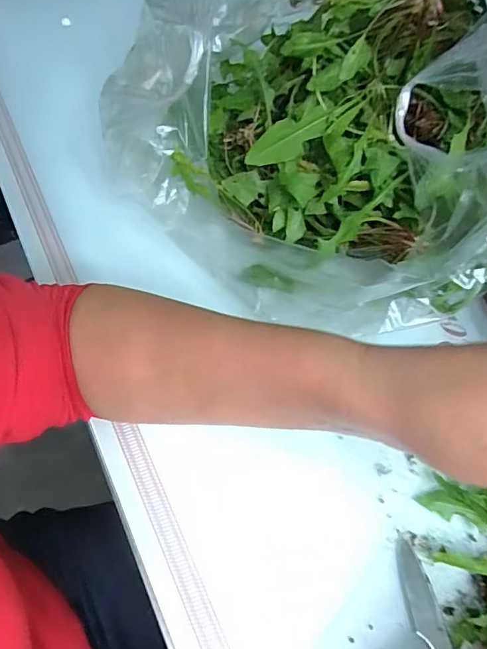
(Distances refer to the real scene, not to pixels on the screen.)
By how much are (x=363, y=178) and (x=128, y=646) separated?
1.482 feet

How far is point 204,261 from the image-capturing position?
42.4 cm

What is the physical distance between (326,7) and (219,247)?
0.656 ft

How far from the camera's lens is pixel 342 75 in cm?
37.0

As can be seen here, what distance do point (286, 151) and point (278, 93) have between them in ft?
0.284

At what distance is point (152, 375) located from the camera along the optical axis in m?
0.248

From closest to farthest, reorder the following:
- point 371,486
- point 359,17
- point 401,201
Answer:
point 371,486 → point 401,201 → point 359,17

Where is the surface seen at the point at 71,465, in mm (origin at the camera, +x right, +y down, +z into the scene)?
(-393, 331, 998)

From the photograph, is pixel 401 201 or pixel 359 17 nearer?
pixel 401 201

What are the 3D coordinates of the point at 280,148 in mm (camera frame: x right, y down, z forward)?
(27, -129, 368)

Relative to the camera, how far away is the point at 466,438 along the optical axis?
6.35 inches

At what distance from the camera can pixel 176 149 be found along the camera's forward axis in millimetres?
429

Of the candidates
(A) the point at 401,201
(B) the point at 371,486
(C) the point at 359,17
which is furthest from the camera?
(C) the point at 359,17

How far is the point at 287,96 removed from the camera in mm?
424

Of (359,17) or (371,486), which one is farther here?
(359,17)

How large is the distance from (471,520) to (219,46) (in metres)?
0.441

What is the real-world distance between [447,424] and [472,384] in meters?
0.018

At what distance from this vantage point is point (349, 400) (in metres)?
0.188

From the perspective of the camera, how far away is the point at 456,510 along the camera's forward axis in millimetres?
316

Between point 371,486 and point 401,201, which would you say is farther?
point 401,201

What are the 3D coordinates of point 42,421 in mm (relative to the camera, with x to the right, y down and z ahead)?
(-126, 64, 277)

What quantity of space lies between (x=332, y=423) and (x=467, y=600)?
0.196 m

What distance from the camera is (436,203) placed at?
0.348 m
